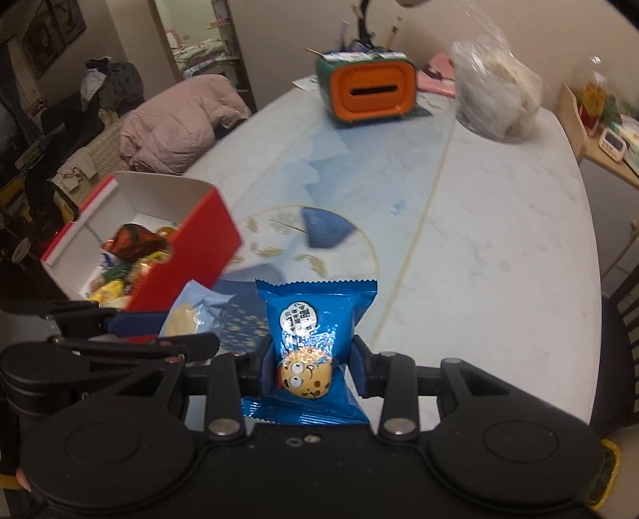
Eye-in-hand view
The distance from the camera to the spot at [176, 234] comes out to 30.2 cm.
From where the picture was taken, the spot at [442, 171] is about 45.6 cm away.
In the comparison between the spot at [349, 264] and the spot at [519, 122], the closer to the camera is the spot at [349, 264].
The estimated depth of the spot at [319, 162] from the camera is 50.7 cm.
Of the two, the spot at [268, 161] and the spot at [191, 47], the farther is the spot at [191, 47].
